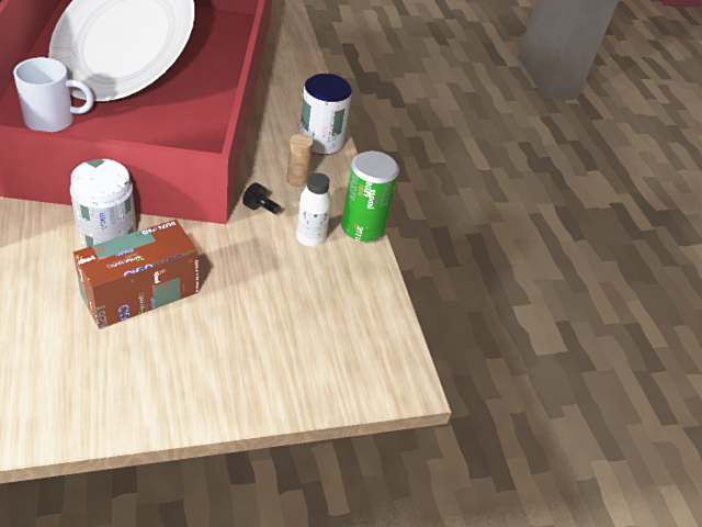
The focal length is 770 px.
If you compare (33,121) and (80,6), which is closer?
(33,121)

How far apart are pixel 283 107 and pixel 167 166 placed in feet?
1.131

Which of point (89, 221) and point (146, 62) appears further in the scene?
point (146, 62)

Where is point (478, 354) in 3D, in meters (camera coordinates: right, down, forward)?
(0.336, 0.238, 2.026)

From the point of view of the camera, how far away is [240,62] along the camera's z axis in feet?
4.571

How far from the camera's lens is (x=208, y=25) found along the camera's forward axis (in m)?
1.462

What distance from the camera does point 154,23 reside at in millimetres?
1277

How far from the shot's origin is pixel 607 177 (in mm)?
2632

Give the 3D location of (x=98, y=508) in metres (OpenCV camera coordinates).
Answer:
(-0.527, 0.511, 1.606)

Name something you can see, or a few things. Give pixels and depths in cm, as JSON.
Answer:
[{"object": "jar", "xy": [102, 201], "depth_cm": 97.7}, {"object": "bolt", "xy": [259, 199], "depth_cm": 111.8}, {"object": "box", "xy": [137, 272], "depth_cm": 92.2}, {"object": "can", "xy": [369, 195], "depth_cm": 105.2}]

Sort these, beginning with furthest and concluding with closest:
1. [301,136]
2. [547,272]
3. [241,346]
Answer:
[547,272] → [301,136] → [241,346]

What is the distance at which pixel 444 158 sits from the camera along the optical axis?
258.1cm

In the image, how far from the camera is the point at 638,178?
2652 millimetres

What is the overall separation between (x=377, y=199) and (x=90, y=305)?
399mm

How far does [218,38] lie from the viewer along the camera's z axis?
143.6 cm

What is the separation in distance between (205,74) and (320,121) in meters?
0.284

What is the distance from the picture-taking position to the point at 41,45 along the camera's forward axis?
52.93 inches

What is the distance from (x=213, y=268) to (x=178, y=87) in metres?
0.421
